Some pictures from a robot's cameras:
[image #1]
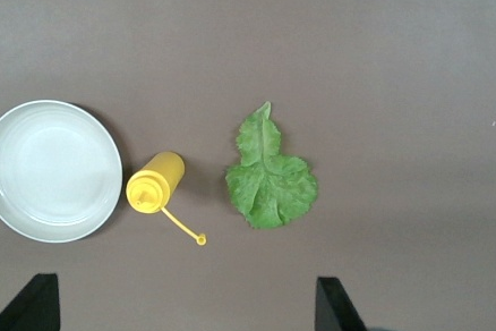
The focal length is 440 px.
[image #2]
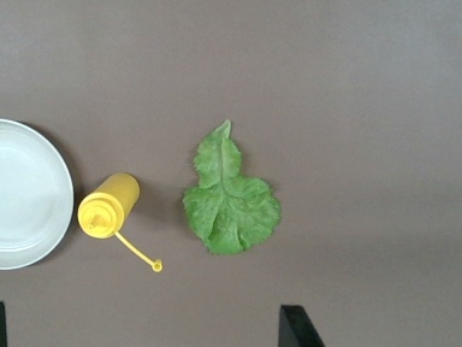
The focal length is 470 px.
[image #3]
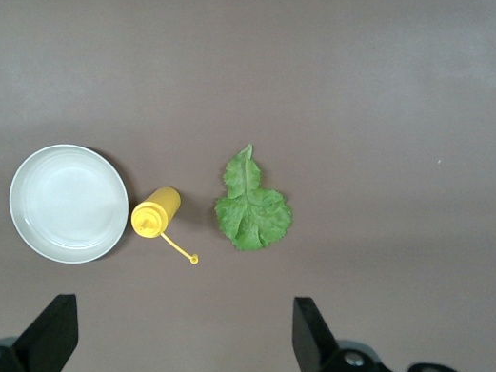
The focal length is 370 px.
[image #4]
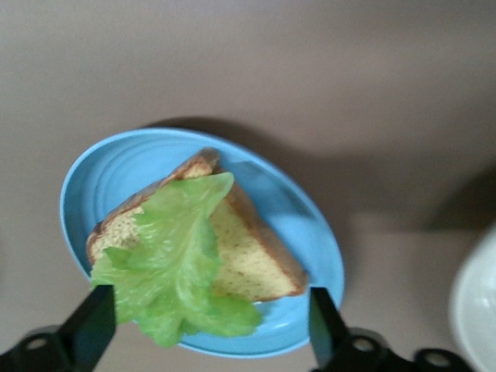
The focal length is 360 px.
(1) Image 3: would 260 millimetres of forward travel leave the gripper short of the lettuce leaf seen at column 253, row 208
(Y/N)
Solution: Y
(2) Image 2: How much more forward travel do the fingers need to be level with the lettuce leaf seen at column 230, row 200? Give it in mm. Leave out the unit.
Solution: 420
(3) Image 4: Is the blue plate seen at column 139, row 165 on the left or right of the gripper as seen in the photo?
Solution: left
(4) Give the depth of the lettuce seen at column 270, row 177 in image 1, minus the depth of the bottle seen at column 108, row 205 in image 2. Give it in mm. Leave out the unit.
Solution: 127
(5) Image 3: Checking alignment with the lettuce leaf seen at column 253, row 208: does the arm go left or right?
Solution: right
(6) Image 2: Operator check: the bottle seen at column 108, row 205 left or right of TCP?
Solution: left
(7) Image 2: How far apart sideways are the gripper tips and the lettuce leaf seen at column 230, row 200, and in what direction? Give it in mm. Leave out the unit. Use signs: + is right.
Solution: +82
